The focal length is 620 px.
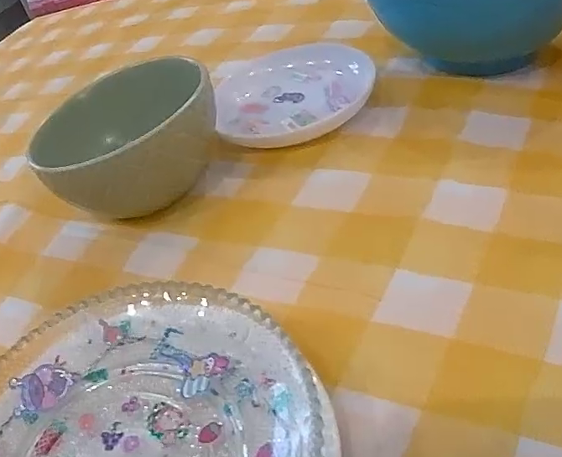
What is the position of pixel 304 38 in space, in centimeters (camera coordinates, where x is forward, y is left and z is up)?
(41.5, -1.5, 13.0)

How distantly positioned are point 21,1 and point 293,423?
268.6 centimetres

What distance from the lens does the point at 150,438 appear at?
196mm

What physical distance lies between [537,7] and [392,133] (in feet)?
0.313

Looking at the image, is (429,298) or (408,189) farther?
(408,189)

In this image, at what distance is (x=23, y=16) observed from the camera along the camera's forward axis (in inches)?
97.96

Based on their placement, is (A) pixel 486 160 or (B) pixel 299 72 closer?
(A) pixel 486 160

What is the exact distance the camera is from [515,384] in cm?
18.3

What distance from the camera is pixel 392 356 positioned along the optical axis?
205 mm

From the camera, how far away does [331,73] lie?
351 mm

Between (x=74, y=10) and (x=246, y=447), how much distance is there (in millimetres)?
653

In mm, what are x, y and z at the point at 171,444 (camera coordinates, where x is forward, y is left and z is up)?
(192, 36, -69)

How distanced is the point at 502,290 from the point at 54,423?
0.552 feet

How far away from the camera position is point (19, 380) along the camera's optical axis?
226 millimetres

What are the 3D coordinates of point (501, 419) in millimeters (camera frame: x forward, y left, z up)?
(175, -67, -56)

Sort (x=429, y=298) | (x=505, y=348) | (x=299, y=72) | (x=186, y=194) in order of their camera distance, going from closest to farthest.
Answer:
(x=505, y=348) → (x=429, y=298) → (x=186, y=194) → (x=299, y=72)

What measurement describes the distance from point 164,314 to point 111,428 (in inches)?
1.80

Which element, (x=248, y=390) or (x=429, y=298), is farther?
(x=429, y=298)

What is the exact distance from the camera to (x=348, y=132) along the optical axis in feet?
1.022

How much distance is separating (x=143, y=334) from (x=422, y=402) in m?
0.103

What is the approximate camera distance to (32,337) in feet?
0.774

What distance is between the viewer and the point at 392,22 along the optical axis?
1.023 ft

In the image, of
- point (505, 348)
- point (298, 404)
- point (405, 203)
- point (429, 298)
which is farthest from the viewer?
point (405, 203)
